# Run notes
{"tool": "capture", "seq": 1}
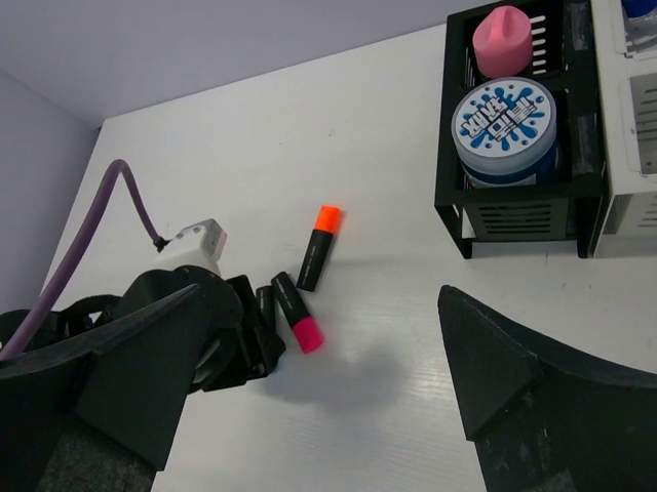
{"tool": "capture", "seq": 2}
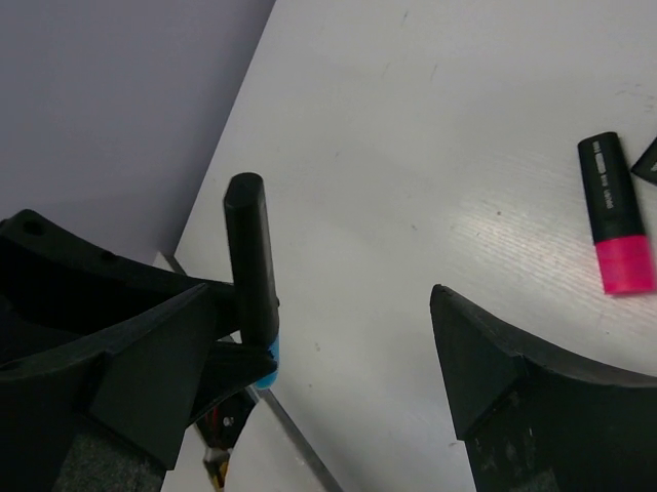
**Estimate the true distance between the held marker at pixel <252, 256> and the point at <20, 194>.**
611 millimetres

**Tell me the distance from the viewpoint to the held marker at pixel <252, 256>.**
143 millimetres

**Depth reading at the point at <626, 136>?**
258 millimetres

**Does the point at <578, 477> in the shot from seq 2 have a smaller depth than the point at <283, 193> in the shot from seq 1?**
yep

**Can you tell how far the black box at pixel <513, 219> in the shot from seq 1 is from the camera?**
319 millimetres

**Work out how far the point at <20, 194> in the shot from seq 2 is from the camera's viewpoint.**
573 millimetres

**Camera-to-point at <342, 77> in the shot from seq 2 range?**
475 millimetres

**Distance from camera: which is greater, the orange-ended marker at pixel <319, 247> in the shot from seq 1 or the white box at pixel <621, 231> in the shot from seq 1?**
the orange-ended marker

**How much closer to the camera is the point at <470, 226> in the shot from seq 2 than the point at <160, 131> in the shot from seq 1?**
418 millimetres

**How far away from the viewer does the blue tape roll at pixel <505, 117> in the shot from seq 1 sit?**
257 millimetres

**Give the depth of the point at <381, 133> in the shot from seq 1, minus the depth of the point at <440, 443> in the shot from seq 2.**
204 millimetres

